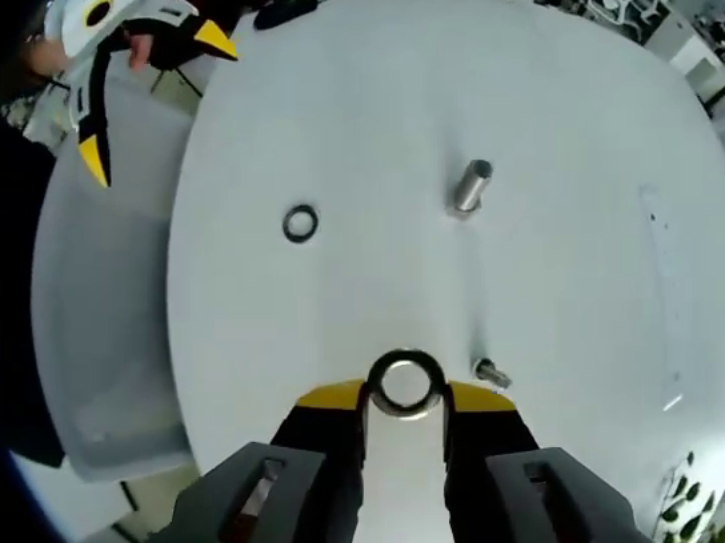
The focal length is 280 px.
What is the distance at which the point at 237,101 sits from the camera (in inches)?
11.22

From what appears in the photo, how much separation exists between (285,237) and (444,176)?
0.15 meters

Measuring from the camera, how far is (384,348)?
0.735ft

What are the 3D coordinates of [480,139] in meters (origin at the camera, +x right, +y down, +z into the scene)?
(0.116, -0.134, 0.244)

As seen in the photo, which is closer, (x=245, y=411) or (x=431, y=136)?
(x=245, y=411)

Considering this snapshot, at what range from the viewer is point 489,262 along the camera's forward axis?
0.23m

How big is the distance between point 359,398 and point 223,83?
41.8 centimetres

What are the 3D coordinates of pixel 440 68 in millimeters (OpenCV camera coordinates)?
(86, -243, 264)

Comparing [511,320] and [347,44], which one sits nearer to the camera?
[511,320]

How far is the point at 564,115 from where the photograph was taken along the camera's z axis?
0.789 ft

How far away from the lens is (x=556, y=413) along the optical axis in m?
0.20

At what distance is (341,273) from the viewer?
237 mm

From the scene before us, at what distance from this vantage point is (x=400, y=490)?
0.660ft

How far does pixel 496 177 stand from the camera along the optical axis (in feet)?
0.78

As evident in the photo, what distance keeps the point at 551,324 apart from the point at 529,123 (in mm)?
219

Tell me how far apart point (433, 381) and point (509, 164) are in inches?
8.94

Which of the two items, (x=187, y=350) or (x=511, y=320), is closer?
(x=511, y=320)
